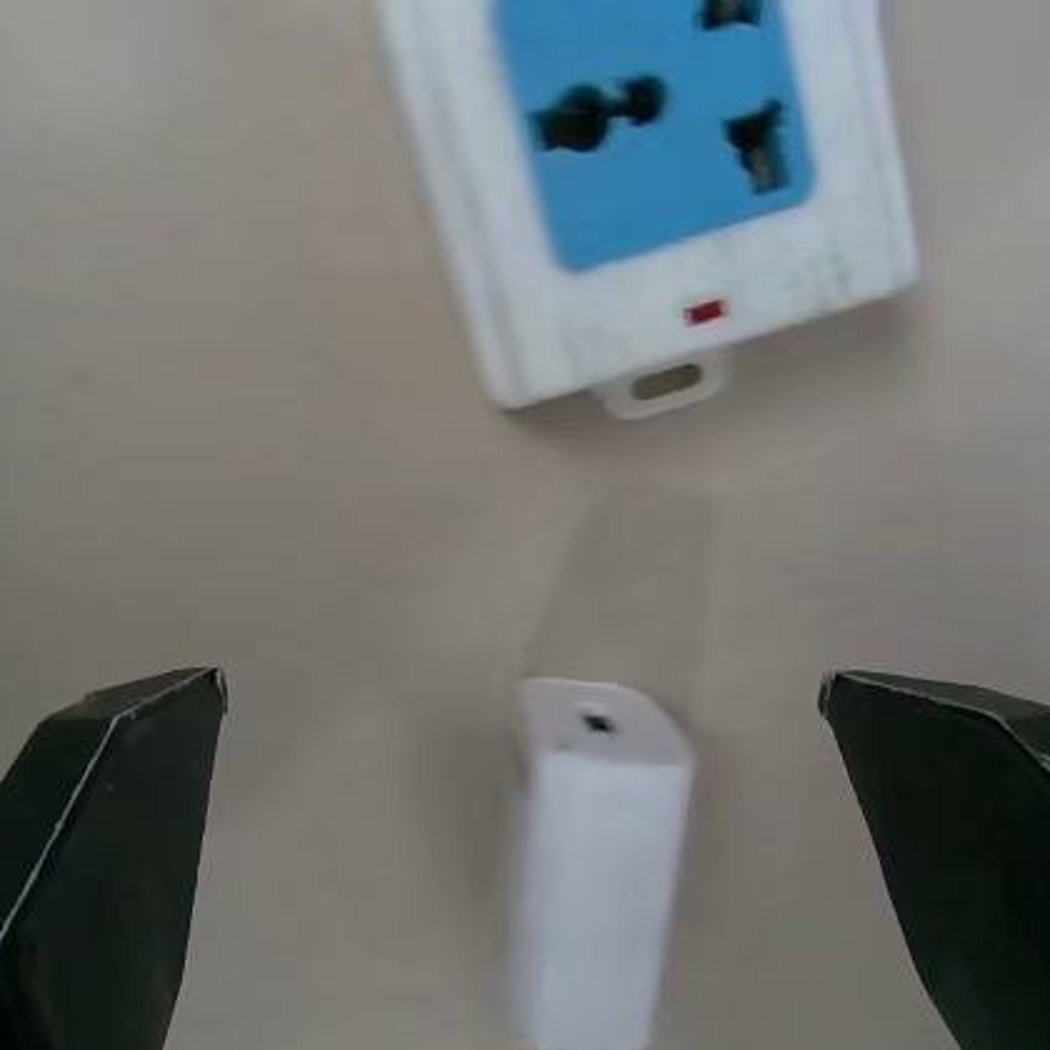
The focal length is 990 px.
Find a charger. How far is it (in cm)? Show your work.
Pixel: (596, 866)
Edges: (516, 875), (676, 881)
Size in the image = √((676 − 516)² + (881 − 875)²) = 160 px
Actual size ≈ 2.4 cm
Depth = focal length × actual size ÷ size in the image = 990 × 2.4 ÷ 160 = 14.8 cm
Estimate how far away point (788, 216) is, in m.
0.132
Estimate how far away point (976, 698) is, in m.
0.083
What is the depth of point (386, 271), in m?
0.152
